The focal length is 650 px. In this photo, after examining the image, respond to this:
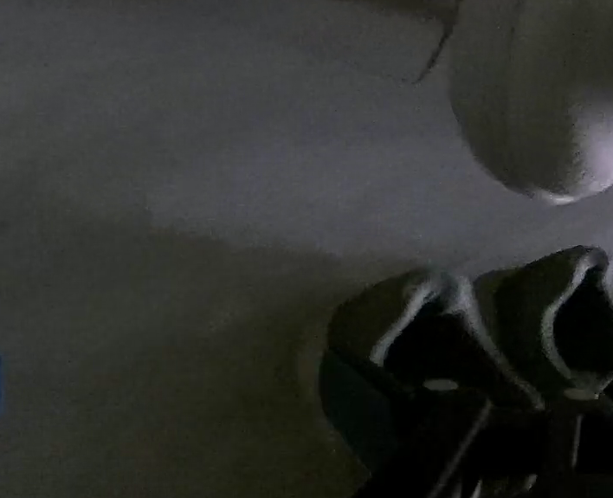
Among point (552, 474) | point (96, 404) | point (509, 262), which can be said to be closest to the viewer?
point (552, 474)

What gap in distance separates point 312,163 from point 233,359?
12.8cm

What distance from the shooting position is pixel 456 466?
0.278 feet

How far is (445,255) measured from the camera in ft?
1.21

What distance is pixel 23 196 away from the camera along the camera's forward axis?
28.8 cm

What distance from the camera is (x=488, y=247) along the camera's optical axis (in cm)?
38.4

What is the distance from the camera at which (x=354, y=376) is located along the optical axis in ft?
0.41

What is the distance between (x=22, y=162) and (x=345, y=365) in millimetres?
233

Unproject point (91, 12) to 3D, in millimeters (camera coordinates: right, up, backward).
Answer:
(-128, 144, -361)

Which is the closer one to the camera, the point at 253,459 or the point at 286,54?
the point at 253,459

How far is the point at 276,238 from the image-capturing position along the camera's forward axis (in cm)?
33.1

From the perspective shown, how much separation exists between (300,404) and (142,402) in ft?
0.23

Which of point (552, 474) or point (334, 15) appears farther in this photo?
point (334, 15)

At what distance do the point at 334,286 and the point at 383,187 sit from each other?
7.7 cm

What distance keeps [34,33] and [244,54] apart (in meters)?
0.13

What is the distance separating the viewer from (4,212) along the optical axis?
281 millimetres

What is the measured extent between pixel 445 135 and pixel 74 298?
262 mm

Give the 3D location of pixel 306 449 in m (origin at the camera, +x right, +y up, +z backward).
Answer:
(0.002, -0.089, -0.281)

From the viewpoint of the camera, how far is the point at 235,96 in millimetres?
367

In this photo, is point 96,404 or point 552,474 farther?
point 96,404

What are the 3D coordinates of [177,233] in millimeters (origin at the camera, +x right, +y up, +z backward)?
(-62, 7, -311)

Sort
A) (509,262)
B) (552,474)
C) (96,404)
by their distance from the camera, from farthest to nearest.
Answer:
(509,262) > (96,404) > (552,474)

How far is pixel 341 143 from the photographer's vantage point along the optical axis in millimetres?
380
